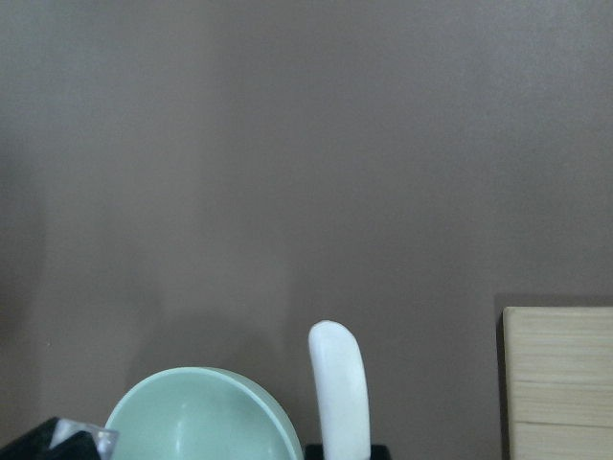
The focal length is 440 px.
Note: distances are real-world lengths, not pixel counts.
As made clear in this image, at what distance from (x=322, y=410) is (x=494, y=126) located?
0.742 feet

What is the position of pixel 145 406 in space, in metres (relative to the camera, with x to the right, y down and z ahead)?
(-0.103, 0.113, 0.282)

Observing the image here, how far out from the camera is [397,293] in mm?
292

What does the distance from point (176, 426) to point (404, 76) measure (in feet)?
0.94

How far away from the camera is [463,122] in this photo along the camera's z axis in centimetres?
29.0

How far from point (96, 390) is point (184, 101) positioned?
0.774 feet

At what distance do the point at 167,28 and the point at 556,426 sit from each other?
1.269 feet

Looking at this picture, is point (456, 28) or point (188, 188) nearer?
point (456, 28)

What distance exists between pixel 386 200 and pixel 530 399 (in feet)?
0.48

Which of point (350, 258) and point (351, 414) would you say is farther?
point (350, 258)

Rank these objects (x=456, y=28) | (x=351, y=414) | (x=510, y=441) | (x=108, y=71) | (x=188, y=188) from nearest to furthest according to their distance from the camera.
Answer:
(x=351, y=414) < (x=510, y=441) < (x=456, y=28) < (x=188, y=188) < (x=108, y=71)

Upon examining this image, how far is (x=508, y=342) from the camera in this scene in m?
0.26

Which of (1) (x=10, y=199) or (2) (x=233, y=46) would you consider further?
(1) (x=10, y=199)

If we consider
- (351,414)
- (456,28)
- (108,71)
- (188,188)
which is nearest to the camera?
(351,414)

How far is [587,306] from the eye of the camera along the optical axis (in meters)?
0.26

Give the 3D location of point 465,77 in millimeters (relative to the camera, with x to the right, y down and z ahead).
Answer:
(104, -100, 292)

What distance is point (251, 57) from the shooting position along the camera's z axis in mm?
334

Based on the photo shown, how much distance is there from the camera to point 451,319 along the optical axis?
0.925ft

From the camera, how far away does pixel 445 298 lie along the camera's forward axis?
0.28m

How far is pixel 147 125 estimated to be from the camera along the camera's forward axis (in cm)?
35.3

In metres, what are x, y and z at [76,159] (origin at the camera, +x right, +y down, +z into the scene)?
(-0.193, -0.057, 0.368)

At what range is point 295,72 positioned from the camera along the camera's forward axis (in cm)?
32.4

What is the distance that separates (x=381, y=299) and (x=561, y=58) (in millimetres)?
190
